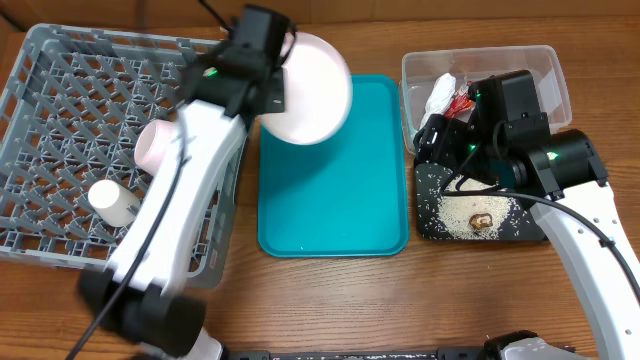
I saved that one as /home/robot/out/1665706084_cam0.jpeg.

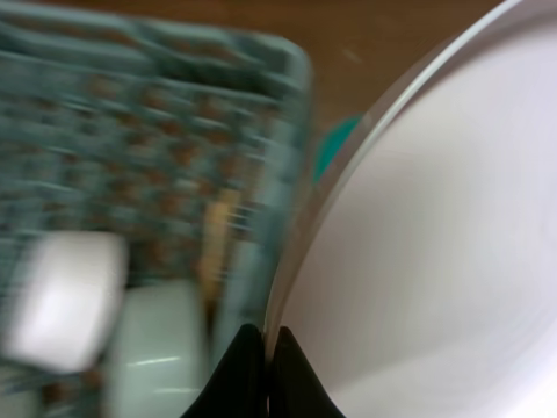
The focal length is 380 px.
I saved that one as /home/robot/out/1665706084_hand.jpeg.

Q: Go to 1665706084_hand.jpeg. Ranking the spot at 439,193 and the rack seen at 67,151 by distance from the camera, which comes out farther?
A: The rack seen at 67,151.
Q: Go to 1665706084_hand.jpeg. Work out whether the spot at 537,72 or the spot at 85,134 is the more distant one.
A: The spot at 85,134.
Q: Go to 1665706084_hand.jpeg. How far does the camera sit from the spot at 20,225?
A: ~366 mm.
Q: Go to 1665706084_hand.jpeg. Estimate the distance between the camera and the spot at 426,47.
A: ~383 mm.
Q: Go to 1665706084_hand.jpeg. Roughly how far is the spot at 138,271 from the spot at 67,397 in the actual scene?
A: ~131 mm.
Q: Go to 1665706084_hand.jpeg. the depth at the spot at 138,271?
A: ~350 mm.
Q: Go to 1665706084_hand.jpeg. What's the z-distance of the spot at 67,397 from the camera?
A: ~336 mm.
